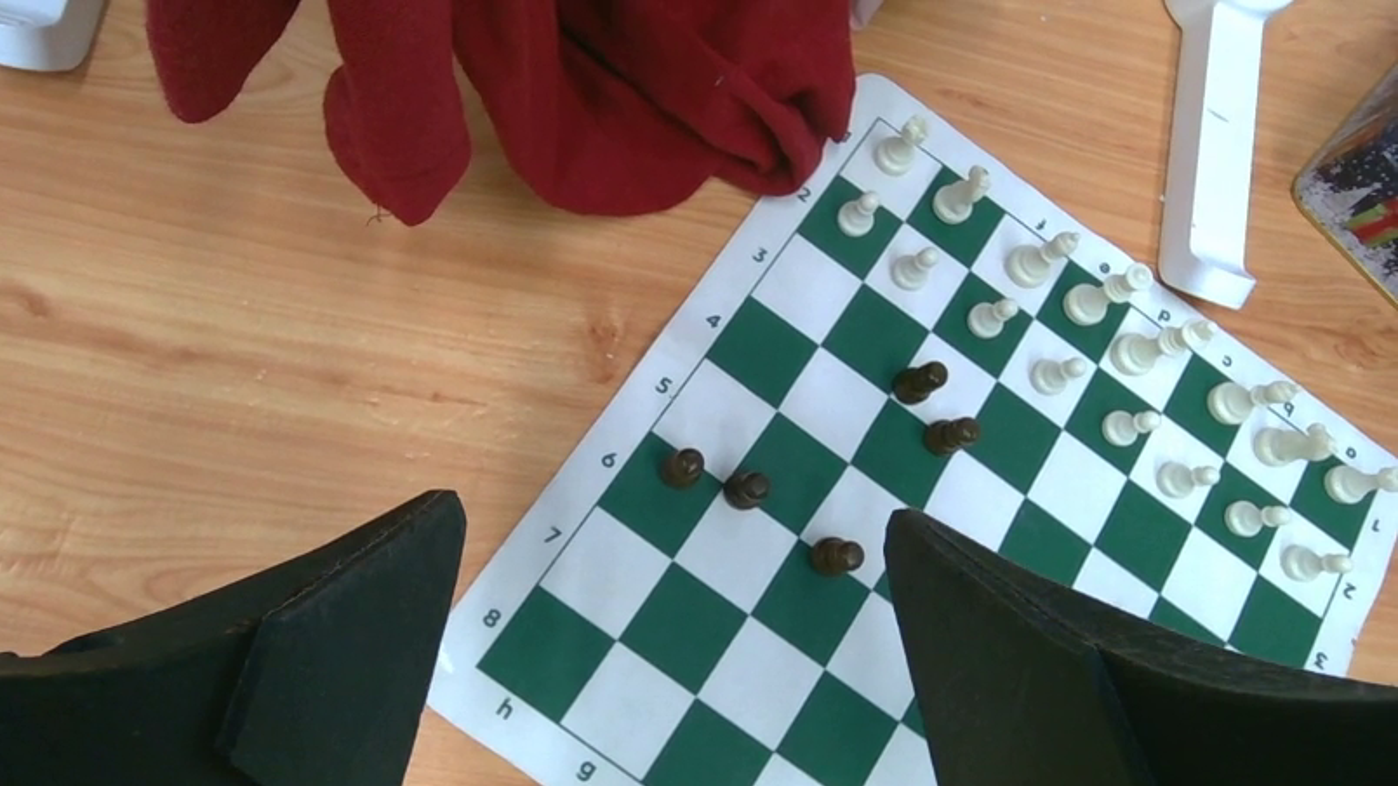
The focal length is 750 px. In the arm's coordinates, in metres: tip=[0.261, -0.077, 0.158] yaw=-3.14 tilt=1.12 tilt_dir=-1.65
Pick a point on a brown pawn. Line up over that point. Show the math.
Brown pawn: at (950, 435)
Spot straight below the gripper: (609, 562)
Gap right in the image ≈ 0.134 m
Gap up in the image ≈ 0.053 m
Image right, in the arm's axes = (cos(yaw), sin(yaw)) = (cos(-3.14), sin(-3.14)) = (-1.000, -0.002)
Image up, in the arm's axes = (-sin(yaw), cos(yaw)) = (0.002, -1.000)
Move = gap right · image right + gap up · image up = 0.134 · (-1.000, -0.002) + 0.053 · (0.002, -1.000) = (-0.134, -0.053) m
New position = tip + move = (0.261, -0.077) + (-0.134, -0.053) = (0.127, -0.130) m
Length of the move = √((-0.134)² + (-0.053)²) = 0.144 m
Lined up before moving (within 0.02 m)? 0.144 ≥ 0.02, so no
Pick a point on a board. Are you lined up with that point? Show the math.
Board: at (679, 673)
Spot straight below the gripper: (609, 562)
Gap right in the image ≈ 0.028 m
Gap up in the image ≈ -0.041 m
Image right, in the arm's axes = (cos(yaw), sin(yaw)) = (cos(-3.14), sin(-3.14)) = (-1.000, -0.002)
Image up, in the arm's axes = (-sin(yaw), cos(yaw)) = (0.002, -1.000)
Move = gap right · image right + gap up · image up = 0.028 · (-1.000, -0.002) + (-0.041) · (0.002, -1.000) = (-0.028, 0.041) m
New position = tip + move = (0.261, -0.077) + (-0.028, 0.041) = (0.233, -0.036) m
Length of the move = √((-0.028)² + 0.041²) = 0.050 m
Lined up (within 0.02 m)? 0.050 ≥ 0.02, so no
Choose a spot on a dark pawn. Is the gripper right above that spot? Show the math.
Dark pawn: at (918, 381)
Spot straight below the gripper: (609, 562)
Gap right in the image ≈ 0.122 m
Gap up in the image ≈ 0.075 m
Image right, in the arm's axes = (cos(yaw), sin(yaw)) = (cos(-3.14), sin(-3.14)) = (-1.000, -0.002)
Image up, in the arm's axes = (-sin(yaw), cos(yaw)) = (0.002, -1.000)
Move = gap right · image right + gap up · image up = 0.122 · (-1.000, -0.002) + 0.075 · (0.002, -1.000) = (-0.122, -0.075) m
New position = tip + move = (0.261, -0.077) + (-0.122, -0.075) = (0.139, -0.152) m
Length of the move = √((-0.122)² + (-0.075)²) = 0.143 m
Lined up (within 0.02 m)? 0.143 ≥ 0.02, so no
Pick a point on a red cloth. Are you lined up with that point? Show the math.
Red cloth: at (647, 94)
Spot straight below the gripper: (609, 562)
Gap right in the image ≈ 0.005 m
Gap up in the image ≈ 0.184 m
Image right, in the arm's axes = (cos(yaw), sin(yaw)) = (cos(-3.14), sin(-3.14)) = (-1.000, -0.002)
Image up, in the arm's axes = (-sin(yaw), cos(yaw)) = (0.002, -1.000)
Move = gap right · image right + gap up · image up = 0.005 · (-1.000, -0.002) + 0.184 · (0.002, -1.000) = (-0.005, -0.184) m
New position = tip + move = (0.261, -0.077) + (-0.005, -0.184) = (0.256, -0.261) m
Length of the move = √((-0.005)² + (-0.184)²) = 0.184 m
Lined up (within 0.02 m)? 0.184 ≥ 0.02, so no
